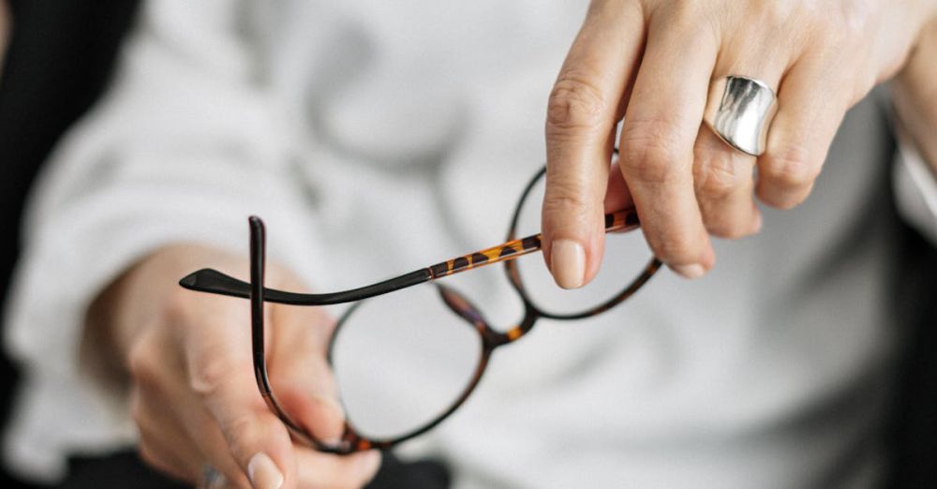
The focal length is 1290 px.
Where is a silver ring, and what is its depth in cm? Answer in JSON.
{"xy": [741, 112], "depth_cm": 31.6}
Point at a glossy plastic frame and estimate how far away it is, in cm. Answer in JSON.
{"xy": [393, 285], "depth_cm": 30.8}
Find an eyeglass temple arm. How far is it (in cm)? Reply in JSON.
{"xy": [389, 285], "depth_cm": 30.8}
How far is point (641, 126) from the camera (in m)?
0.31
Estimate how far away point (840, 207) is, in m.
0.46
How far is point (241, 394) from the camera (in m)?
0.34
